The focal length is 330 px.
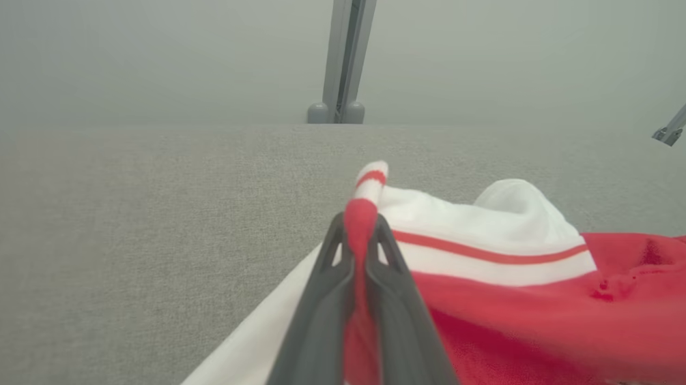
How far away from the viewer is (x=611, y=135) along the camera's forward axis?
1.482 ft

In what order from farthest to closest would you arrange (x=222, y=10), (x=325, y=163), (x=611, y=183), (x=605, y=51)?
(x=605, y=51) → (x=222, y=10) → (x=611, y=183) → (x=325, y=163)

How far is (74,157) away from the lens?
9.86 inches

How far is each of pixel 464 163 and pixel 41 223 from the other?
1.045 ft

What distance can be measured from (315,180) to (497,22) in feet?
1.79

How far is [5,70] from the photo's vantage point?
1.622 ft

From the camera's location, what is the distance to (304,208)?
23.8 centimetres

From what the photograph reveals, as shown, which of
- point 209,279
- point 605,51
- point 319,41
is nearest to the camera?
point 209,279

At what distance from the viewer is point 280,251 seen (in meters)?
0.21

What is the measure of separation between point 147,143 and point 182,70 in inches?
12.98

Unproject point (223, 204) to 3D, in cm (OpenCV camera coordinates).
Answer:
(-8.0, 0.8, 23.1)

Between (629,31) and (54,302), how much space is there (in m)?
0.97

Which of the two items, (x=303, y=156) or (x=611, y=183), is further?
(x=611, y=183)

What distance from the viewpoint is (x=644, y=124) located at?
86.1cm

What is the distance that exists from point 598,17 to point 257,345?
0.83 meters

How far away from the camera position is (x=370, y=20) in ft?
1.85

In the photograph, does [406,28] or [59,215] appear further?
[406,28]

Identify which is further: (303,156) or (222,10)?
(222,10)

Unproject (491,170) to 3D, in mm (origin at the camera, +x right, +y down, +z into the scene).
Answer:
(143, -22, 315)

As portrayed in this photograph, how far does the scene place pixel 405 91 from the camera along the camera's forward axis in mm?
666

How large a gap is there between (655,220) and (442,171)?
0.709 feet

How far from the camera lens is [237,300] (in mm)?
178

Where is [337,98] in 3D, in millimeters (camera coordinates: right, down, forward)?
(-9, -180, 650)
